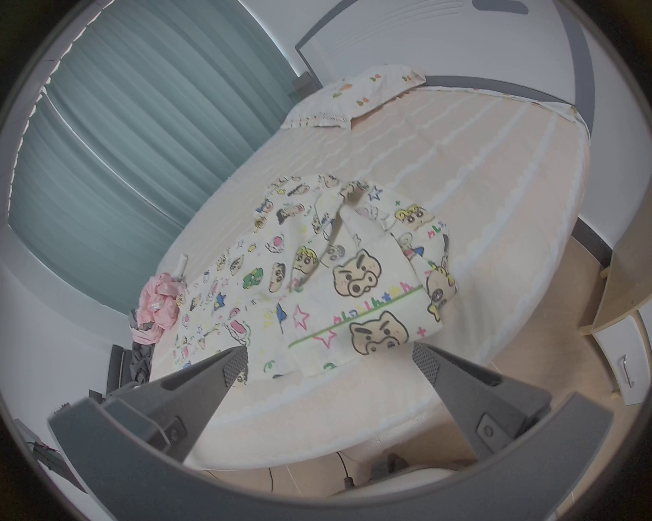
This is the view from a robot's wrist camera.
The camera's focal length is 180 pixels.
Need depth of the surface at (302, 339) from the camera.
(A) 0.081 m
(B) 0.175 m

B

Camera distance of the surface at (255, 390)?
(A) 0.307 m
(B) 0.191 m

B

am i right that the surface at (291, 257) is further from camera than the surface at (450, 193)
(A) No
(B) Yes

B

Tell me the distance from the camera to the surface at (293, 100).
(A) 0.631 m
(B) 1.198 m
(C) 0.332 m
(D) 0.175 m

B

depth from camera for the surface at (227, 150)
(A) 0.619 m
(B) 1.194 m

B

What's the straight distance from the surface at (293, 100) over to the surface at (302, 339)?
(A) 0.875 m
(B) 1.826 m
(C) 7.952 m
(D) 3.810 m

B

What's the depth to the surface at (445, 164)?
(A) 0.215 m
(B) 0.132 m
(C) 0.348 m

A

